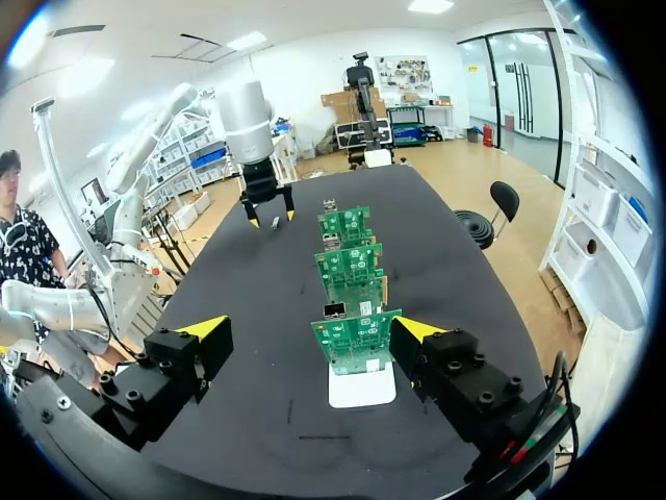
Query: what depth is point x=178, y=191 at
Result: 4.38 metres.
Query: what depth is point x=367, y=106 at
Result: 2.01 metres.
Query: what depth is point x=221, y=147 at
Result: 3.76 metres.
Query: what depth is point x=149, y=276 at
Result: 0.59 metres.
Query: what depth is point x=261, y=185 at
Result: 0.48 metres.
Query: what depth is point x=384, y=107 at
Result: 2.86 metres.
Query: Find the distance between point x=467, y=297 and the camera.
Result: 0.28 metres.
